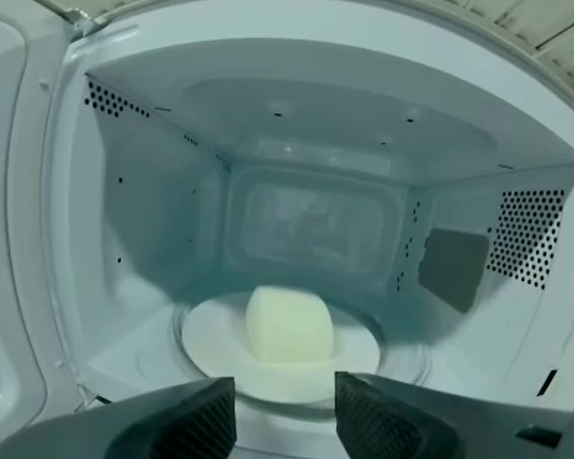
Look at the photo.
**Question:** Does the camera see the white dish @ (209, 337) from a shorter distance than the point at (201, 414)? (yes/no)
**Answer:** No

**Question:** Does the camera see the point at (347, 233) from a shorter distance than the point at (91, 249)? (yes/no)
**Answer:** No

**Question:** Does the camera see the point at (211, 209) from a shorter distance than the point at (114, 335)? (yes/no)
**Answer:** No

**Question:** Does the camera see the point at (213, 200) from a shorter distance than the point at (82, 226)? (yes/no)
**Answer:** No

